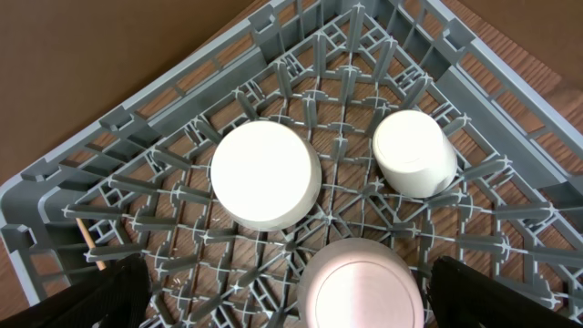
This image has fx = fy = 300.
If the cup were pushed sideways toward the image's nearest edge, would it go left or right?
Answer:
right
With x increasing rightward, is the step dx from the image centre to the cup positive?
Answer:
yes
